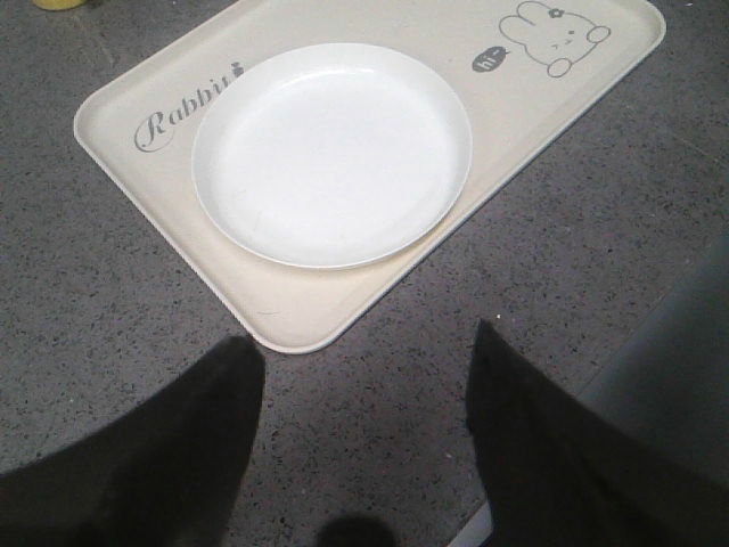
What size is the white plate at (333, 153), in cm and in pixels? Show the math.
Real size ≈ 18.3 cm
Edge pixels: (193, 155), (471, 155)
Apparent size = 471 − 193 = 278 px
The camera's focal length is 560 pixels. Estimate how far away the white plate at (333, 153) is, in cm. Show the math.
Depth = focal length × real size ÷ apparent size = 560 × 18.3 ÷ 278 = 36.9 cm
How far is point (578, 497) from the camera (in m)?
0.07
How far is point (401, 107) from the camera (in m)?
0.40
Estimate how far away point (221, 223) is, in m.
0.35
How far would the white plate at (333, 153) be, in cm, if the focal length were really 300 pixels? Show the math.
Depth = focal length × real size ÷ apparent size = 300 × 18.3 ÷ 278 = 19.7 cm
